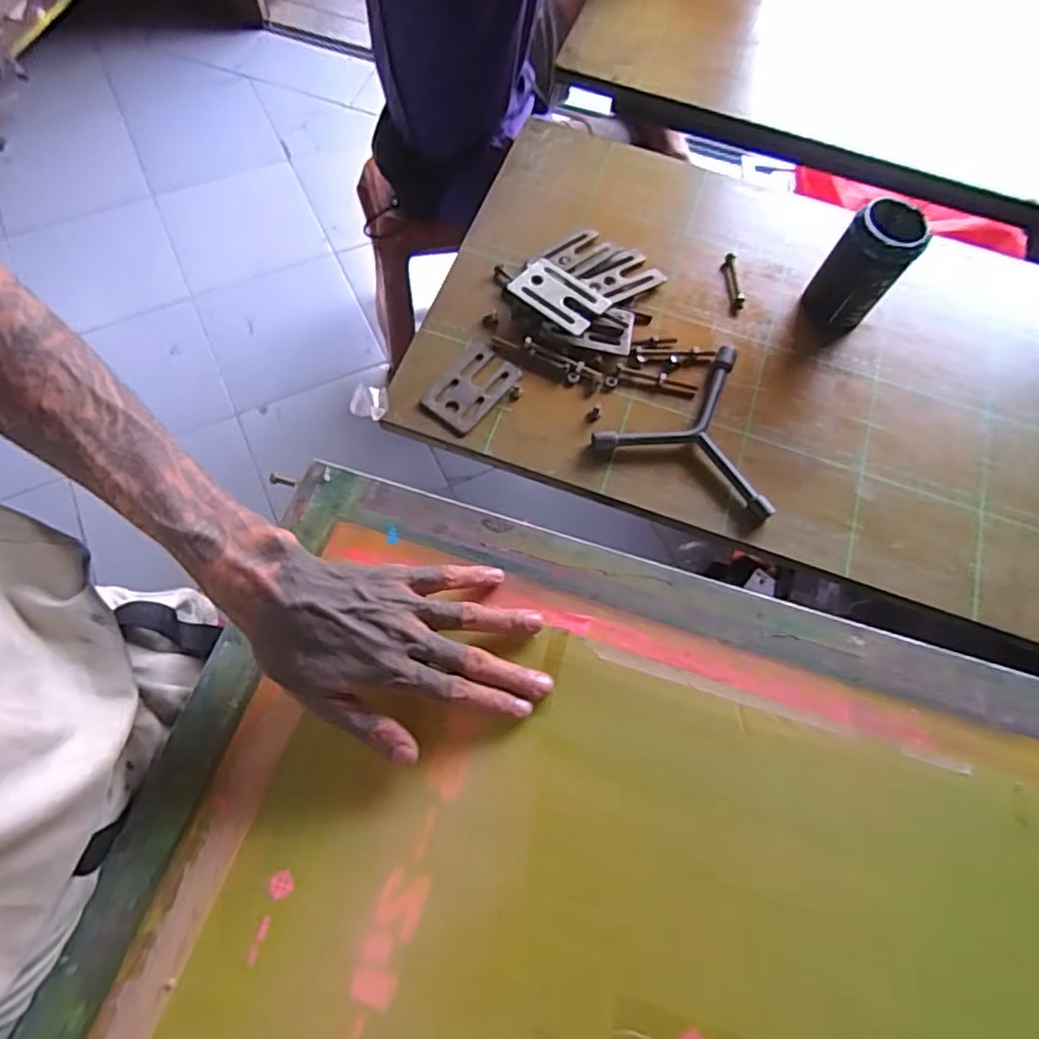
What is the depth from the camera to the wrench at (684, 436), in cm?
54.2
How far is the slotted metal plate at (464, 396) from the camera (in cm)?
54.9
